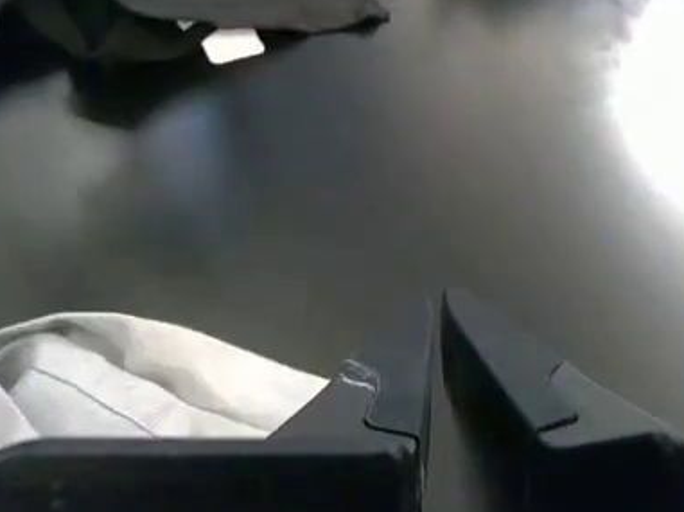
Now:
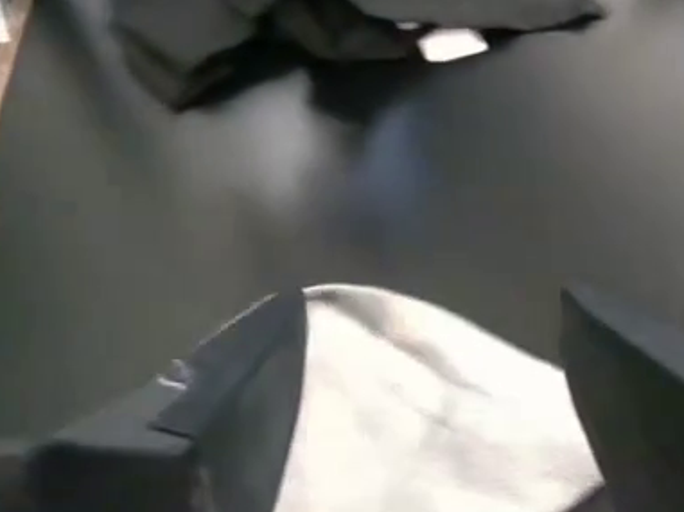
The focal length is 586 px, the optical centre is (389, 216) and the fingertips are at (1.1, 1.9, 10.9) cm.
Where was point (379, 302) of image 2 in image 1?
[123, 331]
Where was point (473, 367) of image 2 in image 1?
[226, 391]
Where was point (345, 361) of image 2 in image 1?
[78, 400]
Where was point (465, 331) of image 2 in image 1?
[223, 354]
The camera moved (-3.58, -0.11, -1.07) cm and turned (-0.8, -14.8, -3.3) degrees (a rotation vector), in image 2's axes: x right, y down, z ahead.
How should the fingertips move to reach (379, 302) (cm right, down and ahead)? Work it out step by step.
Same point in image 1: (123, 331)
Lens distortion: small
With the camera's turn undone = (123, 331) rotated by (0.8, 14.8, 3.3) degrees = (285, 304)
Shift in x = 285 - 379 = -94 px
Pixels from centre = 285 - 389 = -104 px
Depth = (focal length × move right - pixels from centre × move ahead) / shift = (586 × (-3.58) - (-104) × (-1.07)) / (-94) = (-2097.88 - 111.28) / (-94) = -2209.16 / (-94) = 23.5 cm
Right of the camera = (x - centre x) × depth / focal length = (379 - 389) × 23.5 / 586 = -0.4 cm
Down from the camera = (y - centre y) × depth / focal length = (302 - 216) × 23.5 / 586 = 3.4 cm
Offset = (right, down, depth) - fingertips = (-0.4, 3.4, 23.5) - (1.1, 1.9, 10.9) = (-1.5, 1.5, 12.6) cm
Between the fingers? no
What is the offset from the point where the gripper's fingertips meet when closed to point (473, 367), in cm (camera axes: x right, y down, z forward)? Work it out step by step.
Same point in image 1: (226, 391)
Lens distortion: small
With the camera's turn undone = (226, 391) rotated by (0.8, 14.8, 3.3) degrees = (373, 371)
Shift in x = 373 - 473 = -100 px
Pixels from centre = 373 - 389 = -16 px
Depth = (focal length × move right - pixels from centre × move ahead) / shift = (586 × (-3.58) - (-16) × (-1.07)) / (-100) = (-2097.88 - 17.12) / (-100) = -2115 / (-100) = 21.1 cm
Right of the camera = (x - centre x) × depth / focal length = (473 - 389) × 21.1 / 586 = 3.0 cm
Down from the camera = (y - centre y) × depth / focal length = (367 - 216) × 21.1 / 586 = 5.4 cm
Offset = (right, down, depth) - fingertips = (3.0, 5.4, 21.1) - (1.1, 1.9, 10.9) = (1.9, 3.5, 10.2) cm
Between the fingers? no
